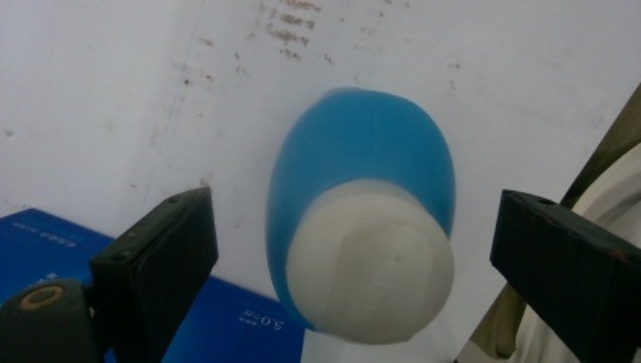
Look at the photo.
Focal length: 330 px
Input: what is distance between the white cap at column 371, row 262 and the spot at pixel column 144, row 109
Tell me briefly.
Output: They're about 24.5 cm apart.
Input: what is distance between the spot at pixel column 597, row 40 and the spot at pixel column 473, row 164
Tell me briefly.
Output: They're about 11.3 cm apart.
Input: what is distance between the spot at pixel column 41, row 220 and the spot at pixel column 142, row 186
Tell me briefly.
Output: They're about 8.4 cm apart.
